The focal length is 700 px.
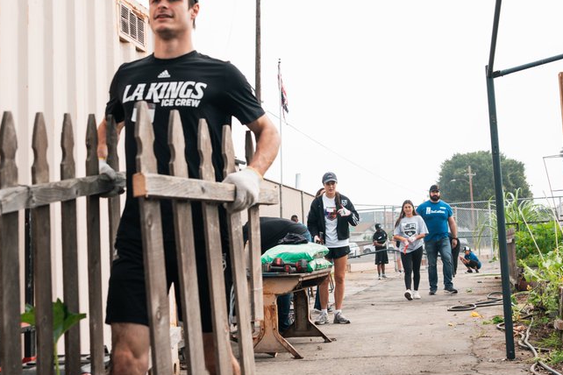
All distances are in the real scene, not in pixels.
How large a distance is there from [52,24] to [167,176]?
8.52 feet

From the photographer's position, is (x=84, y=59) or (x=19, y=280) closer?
(x=19, y=280)

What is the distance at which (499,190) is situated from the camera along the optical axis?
5.20 m

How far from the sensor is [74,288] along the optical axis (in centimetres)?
316

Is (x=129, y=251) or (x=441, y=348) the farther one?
(x=441, y=348)

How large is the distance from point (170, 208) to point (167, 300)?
1.36 feet

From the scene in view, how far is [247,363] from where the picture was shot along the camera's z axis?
10.5 feet

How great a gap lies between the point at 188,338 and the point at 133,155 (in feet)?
2.36

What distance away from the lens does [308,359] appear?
6.19 meters

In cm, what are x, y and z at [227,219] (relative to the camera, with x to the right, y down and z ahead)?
(-23, 14, 311)

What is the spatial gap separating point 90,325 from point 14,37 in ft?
6.70

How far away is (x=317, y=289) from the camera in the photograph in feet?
31.4

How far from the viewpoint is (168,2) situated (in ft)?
10.3

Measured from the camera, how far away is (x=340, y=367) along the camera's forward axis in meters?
5.69

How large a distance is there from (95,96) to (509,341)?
369 cm

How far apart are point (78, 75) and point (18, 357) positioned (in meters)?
2.70

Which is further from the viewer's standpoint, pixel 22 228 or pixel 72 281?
pixel 22 228

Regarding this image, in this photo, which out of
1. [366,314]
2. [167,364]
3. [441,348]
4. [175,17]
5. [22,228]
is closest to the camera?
[167,364]

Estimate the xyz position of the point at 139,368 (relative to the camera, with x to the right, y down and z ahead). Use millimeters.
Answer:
(-533, 685, 2777)

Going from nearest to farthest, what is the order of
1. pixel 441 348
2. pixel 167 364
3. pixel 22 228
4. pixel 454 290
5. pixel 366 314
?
pixel 167 364 < pixel 22 228 < pixel 441 348 < pixel 366 314 < pixel 454 290

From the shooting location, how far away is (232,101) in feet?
10.1

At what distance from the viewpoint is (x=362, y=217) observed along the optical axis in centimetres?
3365

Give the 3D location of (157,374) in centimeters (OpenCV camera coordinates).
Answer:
(-44, 66, 260)
